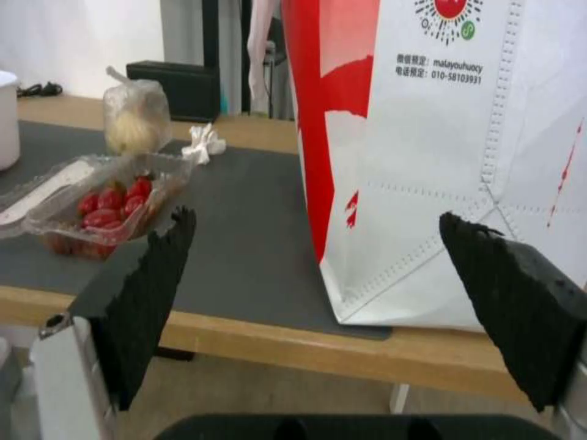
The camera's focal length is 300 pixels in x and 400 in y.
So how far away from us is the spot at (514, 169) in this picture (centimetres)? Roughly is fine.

21 cm

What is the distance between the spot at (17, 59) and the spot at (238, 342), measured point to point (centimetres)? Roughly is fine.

104 cm

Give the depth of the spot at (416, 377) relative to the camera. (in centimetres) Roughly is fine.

25 cm

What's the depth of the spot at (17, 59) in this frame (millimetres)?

850 mm

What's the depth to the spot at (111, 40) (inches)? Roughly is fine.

32 in

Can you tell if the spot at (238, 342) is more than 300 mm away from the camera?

no

